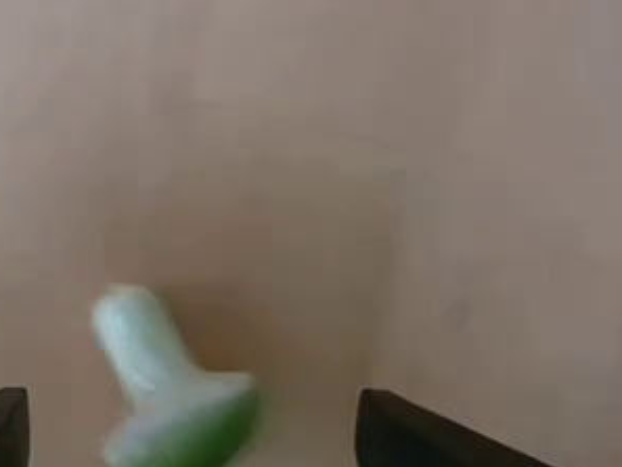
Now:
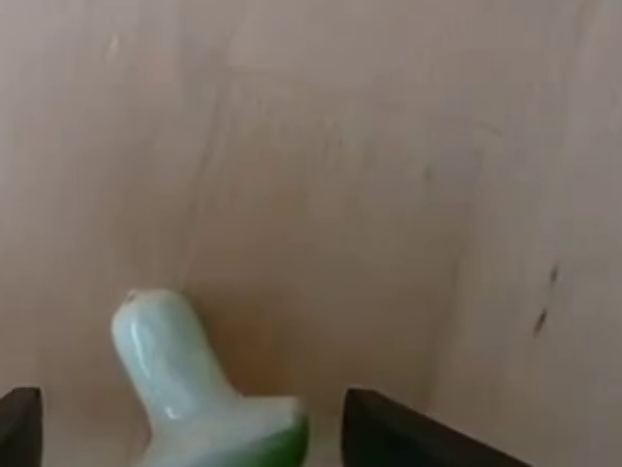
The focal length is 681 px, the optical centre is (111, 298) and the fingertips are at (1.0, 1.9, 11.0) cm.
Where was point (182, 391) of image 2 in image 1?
[154, 368]
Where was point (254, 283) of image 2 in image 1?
[213, 278]
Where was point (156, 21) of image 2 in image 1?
[133, 55]
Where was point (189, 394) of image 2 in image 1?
[160, 371]
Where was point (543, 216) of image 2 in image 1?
[450, 221]
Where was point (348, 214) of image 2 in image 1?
[291, 219]
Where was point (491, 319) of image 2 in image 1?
[410, 307]
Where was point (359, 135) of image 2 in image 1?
[298, 153]
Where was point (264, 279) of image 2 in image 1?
[221, 275]
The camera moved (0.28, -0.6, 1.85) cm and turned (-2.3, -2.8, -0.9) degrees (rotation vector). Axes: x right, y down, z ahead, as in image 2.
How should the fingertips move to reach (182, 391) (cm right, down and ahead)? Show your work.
Same point in image 1: (154, 368)
Lens distortion: small
Without the rotation = (154, 368) rotated by (2.3, 2.8, 0.9) degrees = (186, 342)
Parallax in y = 342 - 391 = -49 px
Pixels from centre = 342 - 298 = 44 px
Depth = (focal length × move down - pixels from centre × move ahead) / parallax = (681 × (-0.6) - 44 × 1.85) / (-49) = (-408.6 - 81.4) / (-49) = -490 / (-49) = 10.0 cm
Right of the camera = (x - centre x) × depth / focal length = (182 - 111) × 10.0 / 681 = 1.0 cm
Down from the camera = (y - centre y) × depth / focal length = (391 - 298) × 10.0 / 681 = 1.4 cm
From the fingertips = (right, down, depth) - fingertips = (1.0, 1.4, 10.0) - (1.0, 1.9, 11.0) = (0.0, -0.5, -1.0) cm
Is that point where the fingertips would close? yes
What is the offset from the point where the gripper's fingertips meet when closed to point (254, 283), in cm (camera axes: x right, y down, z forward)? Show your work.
Same point in image 1: (213, 278)
Lens distortion: small
Without the rotation = (213, 278) rotated by (2.3, 2.8, 0.9) degrees = (248, 252)
Parallax in y = 252 - 283 = -31 px
Pixels from centre = 252 - 298 = -46 px
Depth = (focal length × move down - pixels from centre × move ahead) / parallax = (681 × (-0.6) - (-46) × 1.85) / (-31) = (-408.6 - (-85.1)) / (-31) = -323.5 / (-31) = 10.4 cm
Right of the camera = (x - centre x) × depth / focal length = (254 - 111) × 10.4 / 681 = 2.2 cm
Down from the camera = (y - centre y) × depth / focal length = (283 - 298) × 10.4 / 681 = -0.2 cm
From the fingertips = (right, down, depth) - fingertips = (2.2, -0.2, 10.4) - (1.0, 1.9, 11.0) = (1.2, -2.1, -0.6) cm
Is that point where the fingertips would close? no
